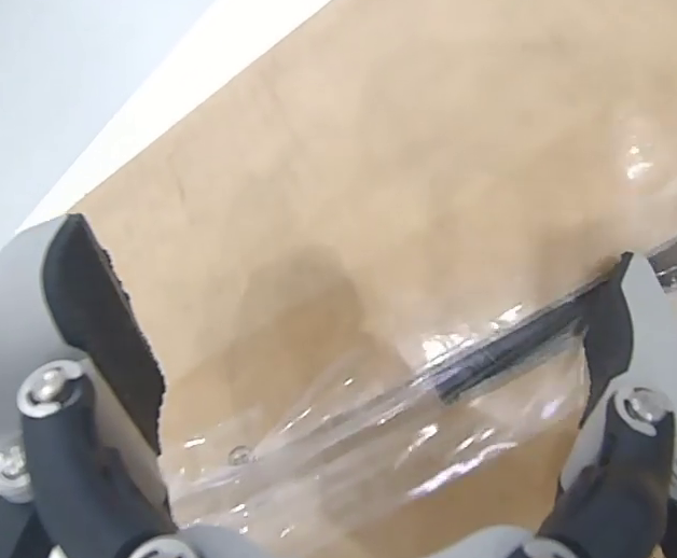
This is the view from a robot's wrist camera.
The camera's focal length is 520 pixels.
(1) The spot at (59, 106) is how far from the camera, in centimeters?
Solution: Maybe 146.5 centimeters.
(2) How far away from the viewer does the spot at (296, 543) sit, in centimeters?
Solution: 14.5 centimeters.
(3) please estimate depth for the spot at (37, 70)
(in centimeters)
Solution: I'd estimate 153.4 centimeters.
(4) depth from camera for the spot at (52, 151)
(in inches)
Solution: 57.0 inches or so.
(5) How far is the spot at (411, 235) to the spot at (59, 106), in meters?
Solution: About 1.636 meters apart.
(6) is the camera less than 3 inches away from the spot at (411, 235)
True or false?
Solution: false
